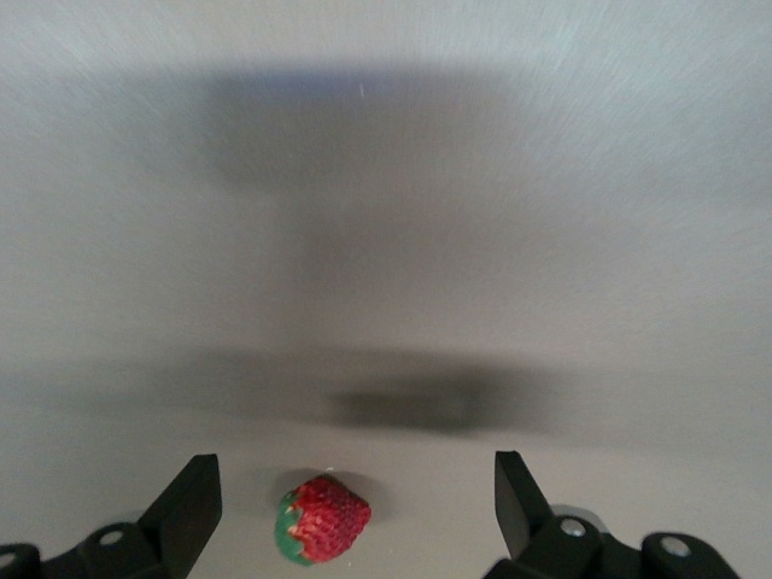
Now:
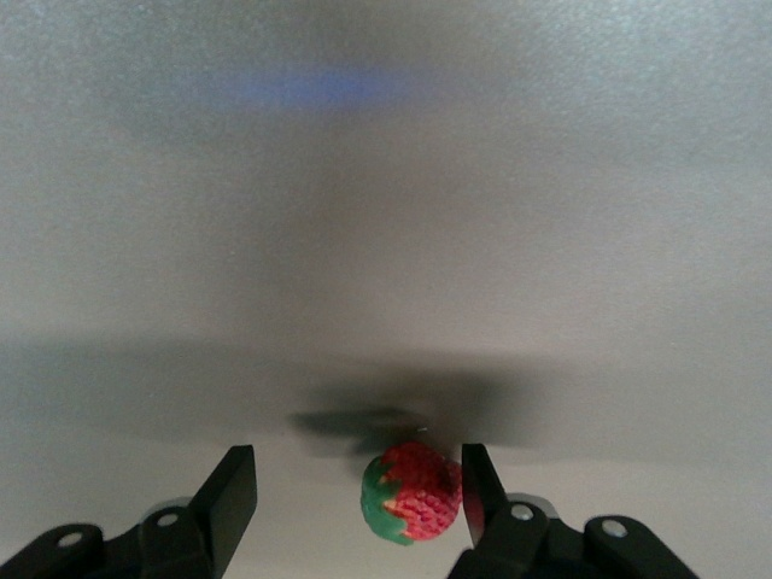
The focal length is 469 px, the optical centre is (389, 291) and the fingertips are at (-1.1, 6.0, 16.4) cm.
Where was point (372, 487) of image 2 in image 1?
[281, 515]
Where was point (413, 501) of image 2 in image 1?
[310, 527]
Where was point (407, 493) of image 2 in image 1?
[306, 521]
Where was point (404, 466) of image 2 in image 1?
[308, 498]
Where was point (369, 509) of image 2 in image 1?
[277, 533]
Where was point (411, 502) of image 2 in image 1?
[309, 528]
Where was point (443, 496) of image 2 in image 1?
[336, 523]
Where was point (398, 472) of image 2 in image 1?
[302, 504]
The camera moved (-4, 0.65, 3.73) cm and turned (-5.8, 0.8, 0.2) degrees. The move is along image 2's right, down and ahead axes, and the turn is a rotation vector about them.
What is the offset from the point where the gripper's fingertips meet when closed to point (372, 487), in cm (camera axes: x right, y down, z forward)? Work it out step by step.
In image 1: (281, 515)
Lens distortion: small
With the camera's turn undone = (281, 515) rotated by (5.8, -0.8, -0.2) degrees = (279, 460)
Shift in x = 279 − 372 = -93 px
Pixels from centre = 279 − 389 = -110 px
Depth = (focal length × move right − pixels from centre × move ahead) / shift = (469 × (-4) − (-110) × 3.73) / (-93) = (-1876 − (-410.3)) / (-93) = -1465.7 / (-93) = 15.8 cm
Right of the camera = (x − centre x) × depth / focal length = (372 − 389) × 15.8 / 469 = -0.6 cm
Down from the camera = (y − centre y) × depth / focal length = (487 − 291) × 15.8 / 469 = 6.6 cm
From the fingertips = (right, down, depth) − fingertips = (-0.6, 6.6, 15.8) − (-1.1, 6.0, 16.4) = (0.5, 0.6, -0.6) cm
Would the fingertips close on that exact spot? yes
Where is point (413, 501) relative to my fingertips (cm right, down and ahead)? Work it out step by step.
In image 1: (310, 527)
Lens distortion: small
With the camera's turn undone = (310, 527) rotated by (5.8, -0.8, -0.2) degrees = (308, 471)
Shift in x = 308 − 413 = -105 px
Pixels from centre = 308 − 389 = -81 px
Depth = (focal length × move right − pixels from centre × move ahead) / shift = (469 × (-4) − (-81) × 3.73) / (-105) = (-1876 − (-302.13)) / (-105) = -1573.87 / (-105) = 15.0 cm
Right of the camera = (x − centre x) × depth / focal length = (413 − 389) × 15.0 / 469 = 0.8 cm
Down from the camera = (y − centre y) × depth / focal length = (501 − 291) × 15.0 / 469 = 6.7 cm
From the fingertips = (right, down, depth) − fingertips = (0.8, 6.7, 15.0) − (-1.1, 6.0, 16.4) = (1.9, 0.7, -1.4) cm
Would the fingertips close on that exact spot? yes
